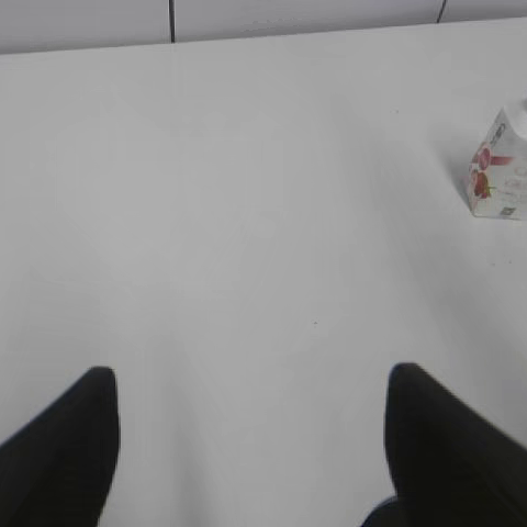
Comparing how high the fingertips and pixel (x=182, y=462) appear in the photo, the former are higher.
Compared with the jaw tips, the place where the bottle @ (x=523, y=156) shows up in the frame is higher.
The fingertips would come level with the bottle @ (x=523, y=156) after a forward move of 29.8 cm.
